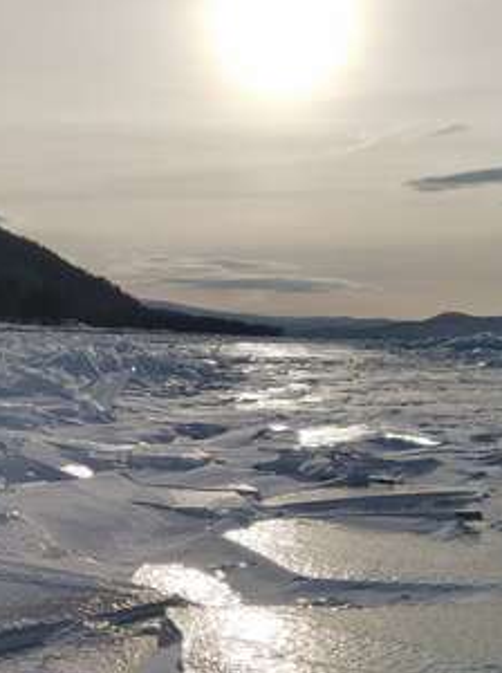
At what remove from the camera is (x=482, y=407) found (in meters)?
12.2

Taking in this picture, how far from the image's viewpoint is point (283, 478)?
6065 millimetres

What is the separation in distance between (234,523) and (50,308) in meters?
67.2

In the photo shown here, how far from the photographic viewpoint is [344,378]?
18851 mm

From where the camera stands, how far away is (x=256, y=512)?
4.91m

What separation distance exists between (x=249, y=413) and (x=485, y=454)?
365 cm

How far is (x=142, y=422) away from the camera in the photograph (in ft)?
29.2

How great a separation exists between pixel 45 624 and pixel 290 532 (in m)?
1.78

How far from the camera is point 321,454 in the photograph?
23.1 feet

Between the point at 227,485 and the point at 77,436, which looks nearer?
the point at 227,485

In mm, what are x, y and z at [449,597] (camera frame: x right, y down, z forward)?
(766, 1011, 3442)

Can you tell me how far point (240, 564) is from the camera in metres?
3.84

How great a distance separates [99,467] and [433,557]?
110 inches

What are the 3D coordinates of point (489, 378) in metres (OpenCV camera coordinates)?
(4.99, 0.96, 19.72)

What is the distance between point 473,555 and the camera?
414 cm

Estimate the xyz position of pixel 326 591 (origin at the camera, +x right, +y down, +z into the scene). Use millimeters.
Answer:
(299, 1001, 3464)

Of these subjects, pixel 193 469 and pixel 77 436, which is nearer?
pixel 193 469

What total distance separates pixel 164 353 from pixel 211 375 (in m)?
7.33

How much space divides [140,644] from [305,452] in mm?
4375

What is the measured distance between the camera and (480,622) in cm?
312

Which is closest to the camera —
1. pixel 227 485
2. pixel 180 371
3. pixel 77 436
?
pixel 227 485

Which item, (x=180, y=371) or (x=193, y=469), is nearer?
(x=193, y=469)

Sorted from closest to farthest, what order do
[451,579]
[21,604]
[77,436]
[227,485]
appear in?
[21,604] < [451,579] < [227,485] < [77,436]
